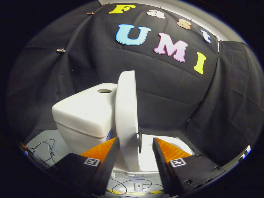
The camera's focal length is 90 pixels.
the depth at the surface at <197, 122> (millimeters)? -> 994 millimeters.
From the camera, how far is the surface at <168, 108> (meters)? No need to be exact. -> 1.00 meters.
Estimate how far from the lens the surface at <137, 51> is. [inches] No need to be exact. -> 29 inches.
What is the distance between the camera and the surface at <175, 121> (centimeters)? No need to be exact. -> 111 centimeters.
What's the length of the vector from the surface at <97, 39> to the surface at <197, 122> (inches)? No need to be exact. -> 69 inches.
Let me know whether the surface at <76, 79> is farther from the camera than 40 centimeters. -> Yes.
